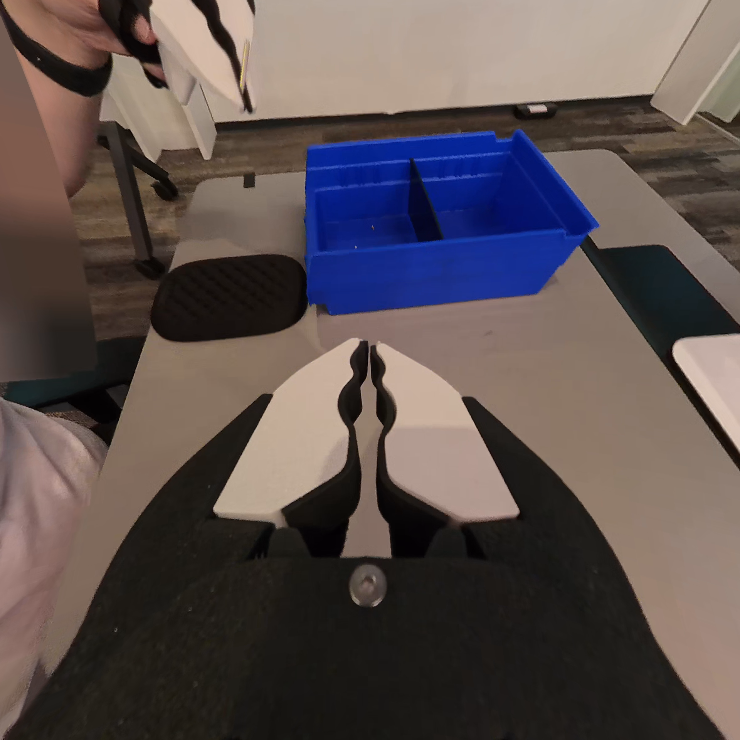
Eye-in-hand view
Input: Find which of pixel <190, 576> and pixel <500, 243> lies farther from the camera.
Output: Pixel <500, 243>
Input: Work out how far the blue plastic divided bin located at <440, 272> is from the camera's viewpoint.
Output: About 33.1cm
Input: How far away does pixel <459, 246> sit from the point where this was shot?
Output: About 29.8cm
Input: Estimate the true distance between the blue plastic divided bin located at <440, 272> and pixel <459, 246>.
Output: About 3.8cm
